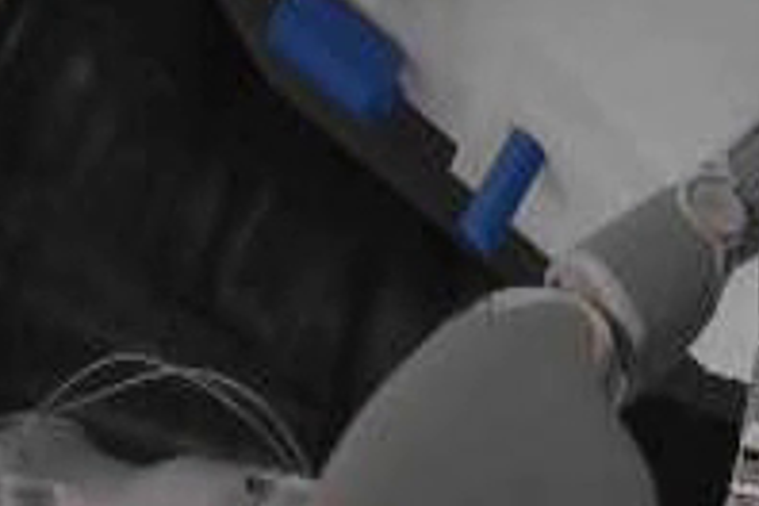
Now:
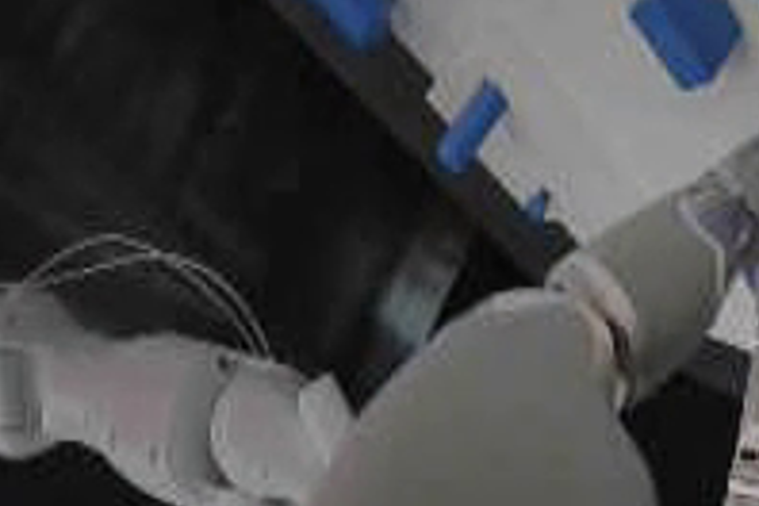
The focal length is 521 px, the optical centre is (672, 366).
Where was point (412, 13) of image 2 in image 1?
[421, 69]
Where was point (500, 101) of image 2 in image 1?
[535, 154]
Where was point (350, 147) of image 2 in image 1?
[382, 238]
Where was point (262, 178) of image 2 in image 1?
[294, 281]
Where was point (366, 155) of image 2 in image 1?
[399, 244]
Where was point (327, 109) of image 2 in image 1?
[354, 201]
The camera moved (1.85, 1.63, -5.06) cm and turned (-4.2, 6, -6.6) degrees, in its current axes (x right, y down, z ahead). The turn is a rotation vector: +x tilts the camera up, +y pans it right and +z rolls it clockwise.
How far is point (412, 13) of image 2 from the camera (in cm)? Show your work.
Match in image 1: (421, 69)
Lens distortion: too large to triangulate
Estimated depth ≈ 24.1 cm
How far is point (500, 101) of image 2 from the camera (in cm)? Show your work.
Match in image 1: (535, 154)
Lens distortion: too large to triangulate
Estimated depth ≈ 21.6 cm
